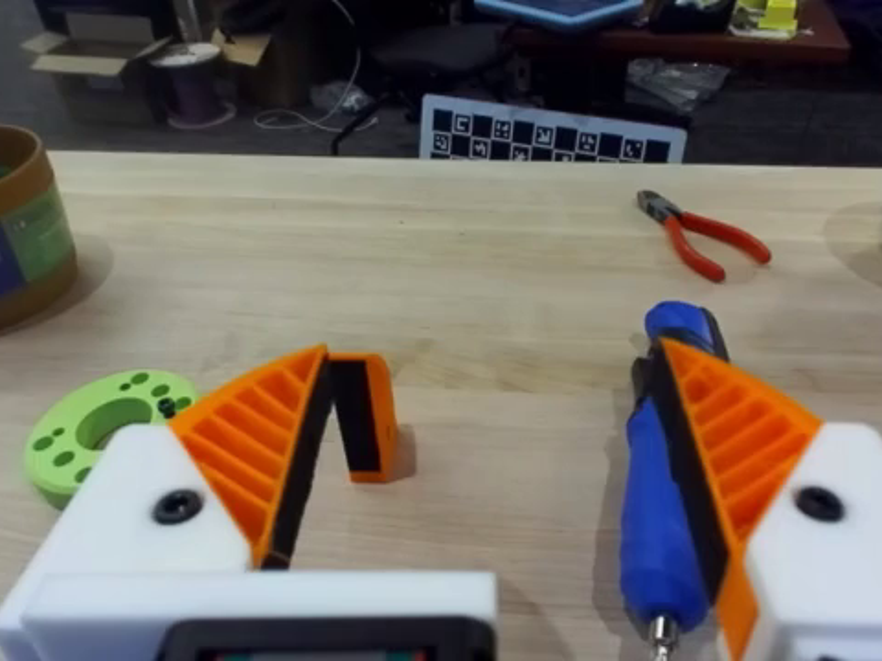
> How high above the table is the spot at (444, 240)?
Roughly 0.0 centimeters.
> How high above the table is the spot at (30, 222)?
Roughly 6.5 centimeters.
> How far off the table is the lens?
Roughly 28.5 centimeters.
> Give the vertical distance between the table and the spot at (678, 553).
Roughly 4.3 centimeters.
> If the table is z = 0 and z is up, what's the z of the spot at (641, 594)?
Roughly 3.2 centimeters.
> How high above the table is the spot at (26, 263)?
Roughly 4.0 centimeters.
